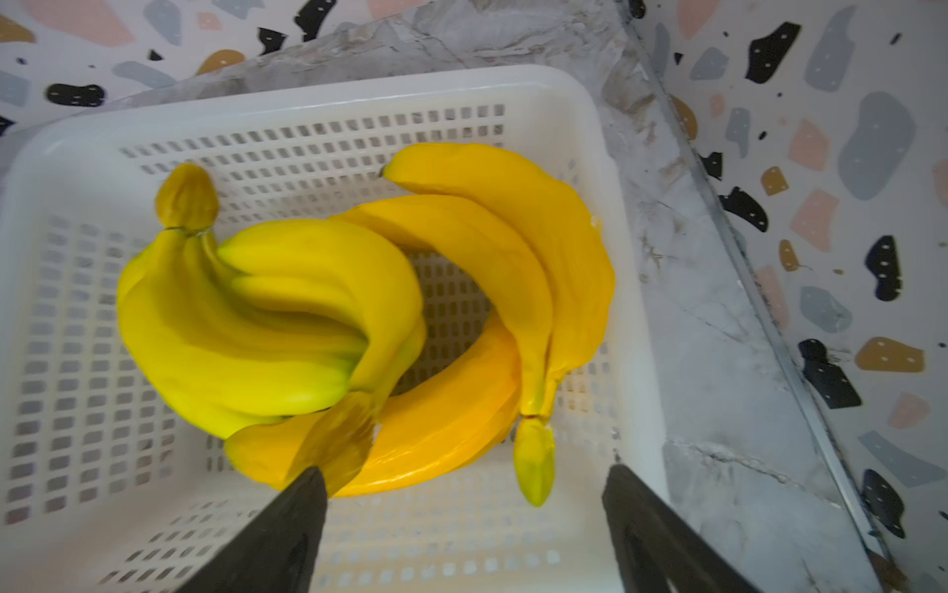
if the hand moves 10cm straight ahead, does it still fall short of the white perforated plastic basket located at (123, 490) no
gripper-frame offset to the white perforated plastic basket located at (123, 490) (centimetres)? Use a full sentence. Measured from the fingertips in the tool frame, the white perforated plastic basket located at (123, 490) lies 21.7cm left, 10.8cm down and 7.0cm forward.
